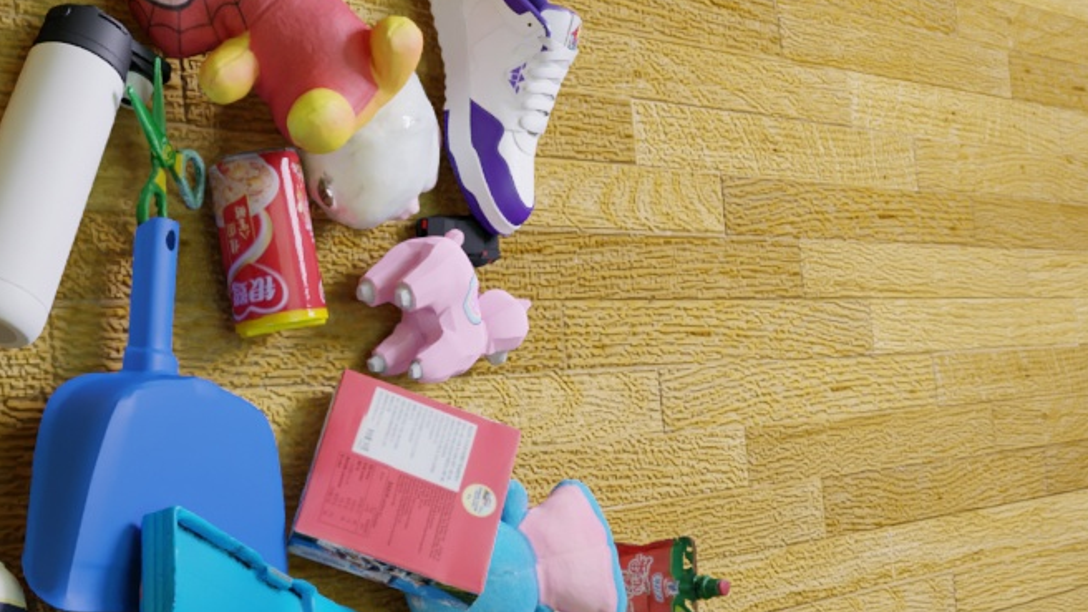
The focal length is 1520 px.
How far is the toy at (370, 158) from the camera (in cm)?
114.5
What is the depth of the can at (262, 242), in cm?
108.0
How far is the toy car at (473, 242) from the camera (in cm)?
123.0
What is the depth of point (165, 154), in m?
1.02
